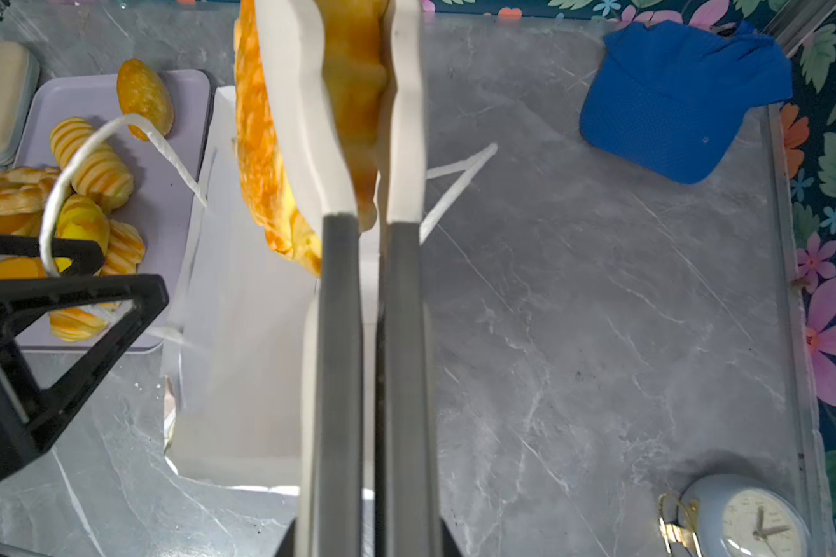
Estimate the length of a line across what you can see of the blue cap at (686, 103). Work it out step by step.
Physical size: about 16.2 cm
Edge pixels: (664, 175), (709, 32)
Apparent size = sqrt((709 - 664)^2 + (175 - 32)^2) = 150 px
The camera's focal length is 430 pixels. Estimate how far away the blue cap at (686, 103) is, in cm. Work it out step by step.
Distance = focal length * physical size / apparent size = 430 * 16.2 / 150 = 46.4 cm
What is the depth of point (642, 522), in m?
0.41
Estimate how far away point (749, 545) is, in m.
0.36
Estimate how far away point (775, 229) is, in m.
0.47
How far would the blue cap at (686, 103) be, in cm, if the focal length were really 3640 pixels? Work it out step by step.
Distance = focal length * physical size / apparent size = 3640 * 16.2 / 150 = 393.1 cm
